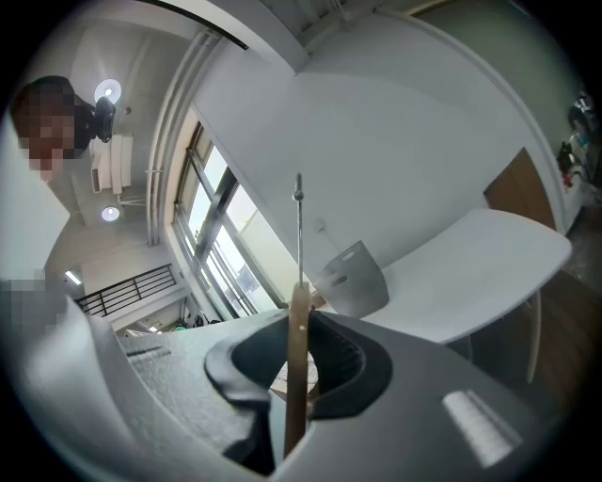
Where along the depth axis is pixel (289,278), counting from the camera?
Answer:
It's 1.9 metres away.
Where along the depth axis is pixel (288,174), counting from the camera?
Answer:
It's 1.1 metres away.
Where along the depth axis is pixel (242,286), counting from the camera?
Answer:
It's 2.4 metres away.
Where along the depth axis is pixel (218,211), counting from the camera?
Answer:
It's 2.2 metres away.
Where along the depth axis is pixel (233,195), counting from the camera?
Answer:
It's 2.0 metres away.
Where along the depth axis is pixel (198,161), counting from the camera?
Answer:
It's 2.5 metres away.
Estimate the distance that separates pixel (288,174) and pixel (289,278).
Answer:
Approximately 1.3 metres.
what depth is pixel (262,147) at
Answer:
1.2 metres.
